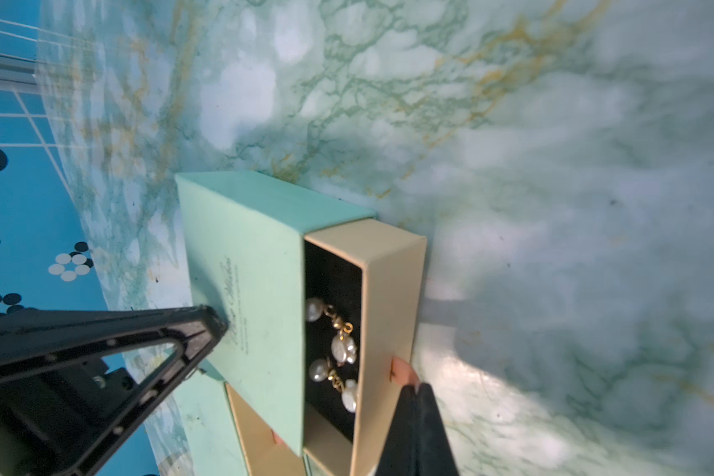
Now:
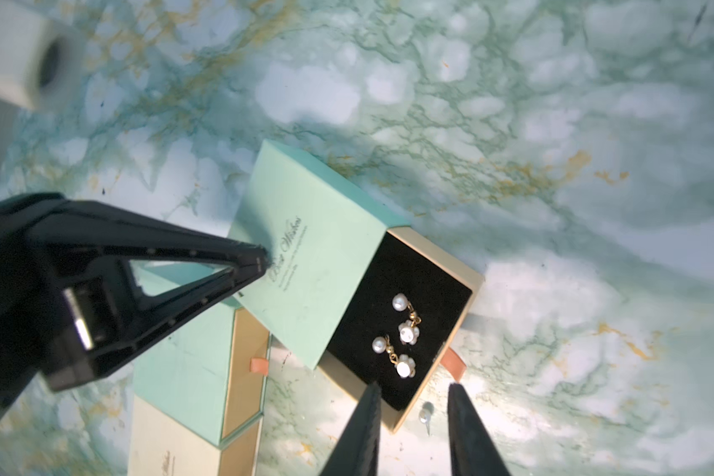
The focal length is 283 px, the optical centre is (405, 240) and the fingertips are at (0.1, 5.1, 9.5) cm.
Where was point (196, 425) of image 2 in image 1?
out of view
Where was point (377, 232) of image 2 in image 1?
[293, 245]
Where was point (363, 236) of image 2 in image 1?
[283, 257]
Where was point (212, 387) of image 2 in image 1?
[238, 472]
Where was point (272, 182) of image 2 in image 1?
[198, 223]
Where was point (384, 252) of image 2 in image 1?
[328, 270]
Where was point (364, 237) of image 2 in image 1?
[284, 258]
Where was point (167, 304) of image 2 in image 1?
[123, 405]
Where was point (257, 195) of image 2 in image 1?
[193, 245]
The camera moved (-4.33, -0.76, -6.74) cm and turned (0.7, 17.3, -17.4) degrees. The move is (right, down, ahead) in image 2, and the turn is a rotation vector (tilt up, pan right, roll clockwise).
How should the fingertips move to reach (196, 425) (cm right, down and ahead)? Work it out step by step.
Match in image 1: out of view, so can't triangulate
Depth by eye ≈ 19.3 cm
Right of the camera ≈ -14.4 cm
Down from the camera ≈ 11.8 cm
Offset = (right, down, depth) − fingertips = (-14.4, 11.8, 19.3) − (0.1, 5.1, 9.5) = (-14.5, 6.7, 9.8) cm
Between the fingers? no
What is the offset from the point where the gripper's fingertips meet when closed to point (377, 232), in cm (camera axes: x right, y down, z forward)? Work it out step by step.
Match in image 1: (293, 245)
Lens distortion: small
Without the rotation = (293, 245) rotated by (-0.7, -17.3, 17.4) degrees = (182, 195)
Parallax in x = 182 − 377 = -195 px
Pixels from centre = 182 − 405 = -223 px
Depth = (focal length × move right − pixels from centre × move ahead) ÷ parallax = (283 × (-4.33) − (-223) × (-6.74)) ÷ (-195) = (-1225.39 − 1503.02) ÷ (-195) = -2728.41 ÷ (-195) = 14.0 cm
Right of the camera = (x − centre x) × depth ÷ focal length = (377 − 405) × 14.0 ÷ 283 = -1.4 cm
Down from the camera = (y − centre y) × depth ÷ focal length = (232 − 240) × 14.0 ÷ 283 = -0.4 cm
Offset = (right, down, depth) − fingertips = (-1.4, -0.4, 14.0) − (0.1, 5.1, 9.5) = (-1.5, -5.5, 4.5) cm
Between the fingers? no
